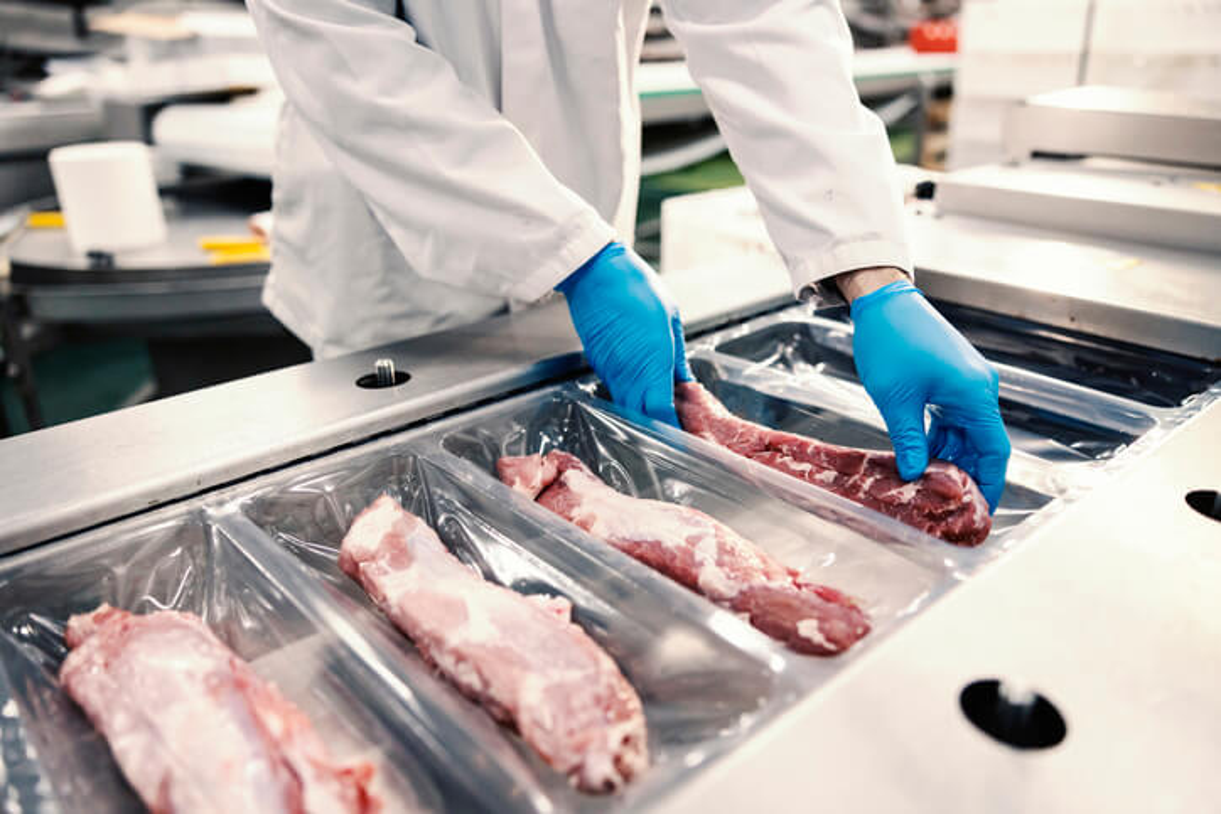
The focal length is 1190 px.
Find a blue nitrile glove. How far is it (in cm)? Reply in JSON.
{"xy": [930, 378], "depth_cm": 88.0}
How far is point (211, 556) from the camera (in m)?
0.790
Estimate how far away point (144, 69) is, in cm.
212.4
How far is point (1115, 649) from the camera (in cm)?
66.8
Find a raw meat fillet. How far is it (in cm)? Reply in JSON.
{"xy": [692, 553], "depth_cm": 80.0}
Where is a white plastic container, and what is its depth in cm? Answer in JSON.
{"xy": [108, 196], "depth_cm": 175.7}
